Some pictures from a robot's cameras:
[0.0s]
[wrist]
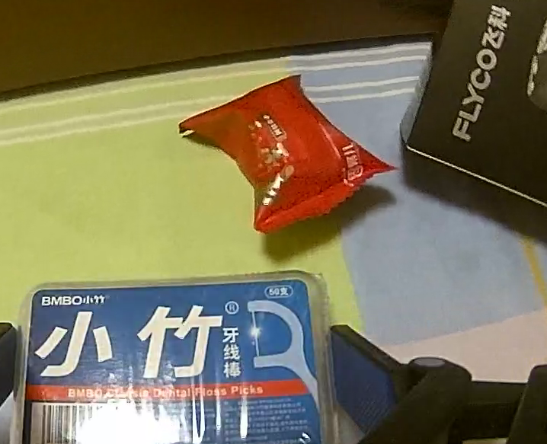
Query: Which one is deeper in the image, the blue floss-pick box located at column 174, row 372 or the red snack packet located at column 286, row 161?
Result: The red snack packet.
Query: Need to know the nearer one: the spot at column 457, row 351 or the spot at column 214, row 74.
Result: The spot at column 457, row 351.
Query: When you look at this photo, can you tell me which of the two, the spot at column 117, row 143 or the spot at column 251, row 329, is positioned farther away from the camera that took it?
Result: The spot at column 117, row 143.
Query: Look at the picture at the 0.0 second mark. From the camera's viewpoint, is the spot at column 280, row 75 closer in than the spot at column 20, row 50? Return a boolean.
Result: False
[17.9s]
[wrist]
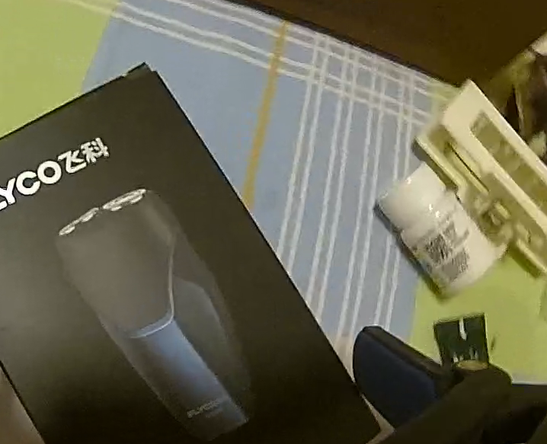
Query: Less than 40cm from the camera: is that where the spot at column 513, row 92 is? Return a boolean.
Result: True
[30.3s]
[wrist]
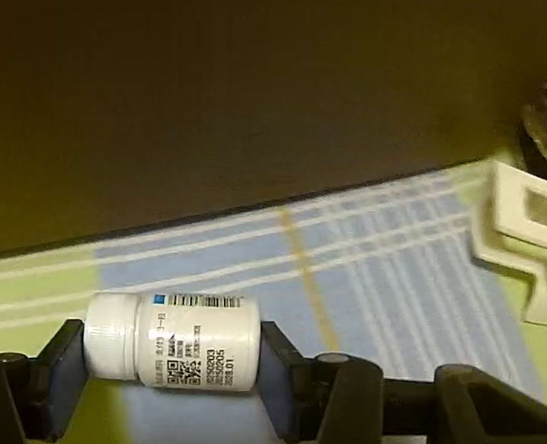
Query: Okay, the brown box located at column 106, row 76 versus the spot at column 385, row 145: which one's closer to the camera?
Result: The brown box located at column 106, row 76.
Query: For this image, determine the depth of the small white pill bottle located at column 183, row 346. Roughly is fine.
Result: About 13cm.
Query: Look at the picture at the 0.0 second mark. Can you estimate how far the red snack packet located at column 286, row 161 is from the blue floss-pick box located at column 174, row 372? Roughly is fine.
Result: About 8cm.
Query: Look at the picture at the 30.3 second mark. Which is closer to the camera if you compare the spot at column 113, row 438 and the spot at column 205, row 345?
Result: The spot at column 205, row 345.
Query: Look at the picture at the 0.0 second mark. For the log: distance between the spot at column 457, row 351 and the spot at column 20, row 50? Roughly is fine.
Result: About 19cm.
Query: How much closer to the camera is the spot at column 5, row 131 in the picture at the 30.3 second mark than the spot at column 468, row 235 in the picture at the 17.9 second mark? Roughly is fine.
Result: 8cm.
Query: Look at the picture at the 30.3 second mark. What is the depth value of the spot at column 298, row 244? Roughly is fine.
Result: About 20cm.
